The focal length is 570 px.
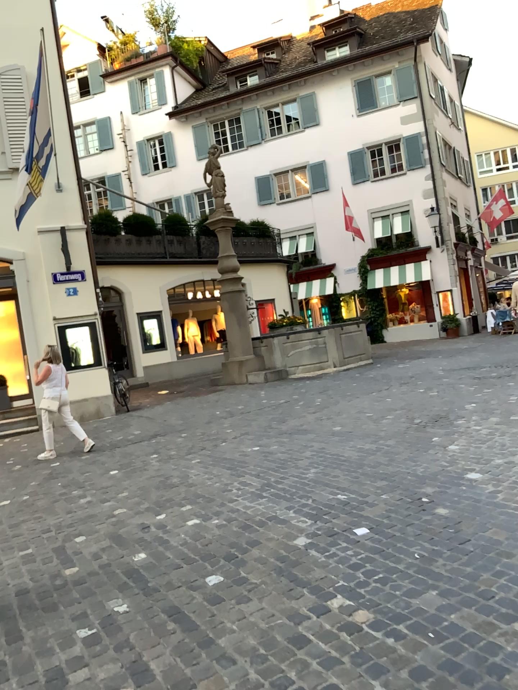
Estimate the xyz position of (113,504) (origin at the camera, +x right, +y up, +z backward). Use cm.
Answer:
(-119, -137, -472)

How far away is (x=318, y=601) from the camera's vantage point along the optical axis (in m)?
2.73

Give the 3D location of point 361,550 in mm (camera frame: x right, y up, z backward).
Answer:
(581, -1190, -3215)

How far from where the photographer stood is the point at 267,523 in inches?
150

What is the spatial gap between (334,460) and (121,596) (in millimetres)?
2383

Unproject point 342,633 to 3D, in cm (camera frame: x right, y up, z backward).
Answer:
(36, -126, -245)

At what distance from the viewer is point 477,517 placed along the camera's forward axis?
11.3 ft

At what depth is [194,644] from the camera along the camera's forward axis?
2521 millimetres

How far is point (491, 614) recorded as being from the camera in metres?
2.43

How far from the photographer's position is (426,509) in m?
3.67

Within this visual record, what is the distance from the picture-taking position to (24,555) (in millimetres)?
3850

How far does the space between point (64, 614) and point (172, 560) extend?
68 cm

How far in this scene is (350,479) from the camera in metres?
4.43

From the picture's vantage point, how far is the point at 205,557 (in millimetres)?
3398
